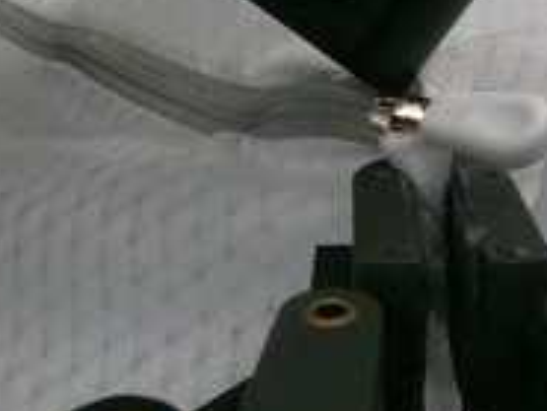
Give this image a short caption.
Gripper at a zipper on white fabric
Depth of the grey zipper seen at 193,104 minus depth of the surface at 368,317, in inches?
4.2
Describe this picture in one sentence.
A dark gripper holds the fabric at the end of a grey zipper with a pale pull tab, on a white textured cloth item.
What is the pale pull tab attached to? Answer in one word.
Zipper
